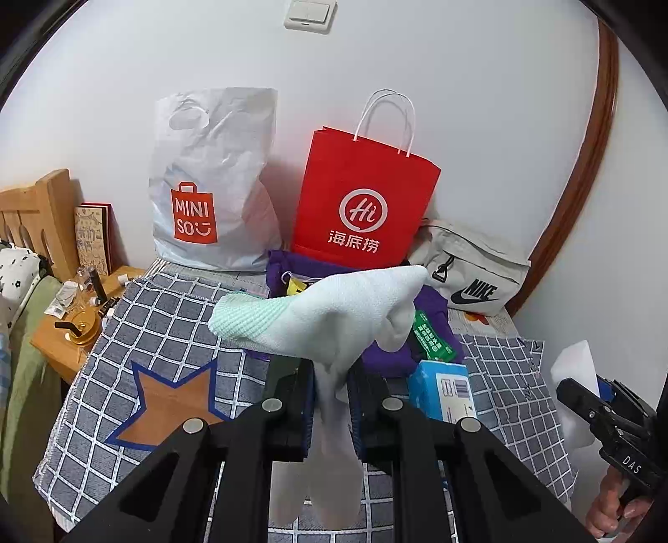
[request] Work out whether pixel <374, 488> or pixel <164, 344> is the more distant one.
A) pixel <164, 344> B) pixel <374, 488>
[reply] A) pixel <164, 344>
[request] Need the farther of pixel <478, 402> and pixel <322, 345> from the camera.
A) pixel <322, 345> B) pixel <478, 402>
[reply] B) pixel <478, 402>
[request] Can you estimate how far pixel <299, 231> is from pixel <211, 104>?
A) 47.8 centimeters B) 16.7 centimeters C) 28.3 centimeters D) 9.9 centimeters
[reply] C) 28.3 centimeters
[request] Let me check the distance from pixel <478, 402> to pixel <424, 113>.
A) 36.2 centimeters B) 57.0 centimeters C) 89.8 centimeters
[reply] B) 57.0 centimeters
[request] Estimate depth: pixel <299, 231>.
A) 47.4 centimeters B) 68.9 centimeters
[reply] A) 47.4 centimeters
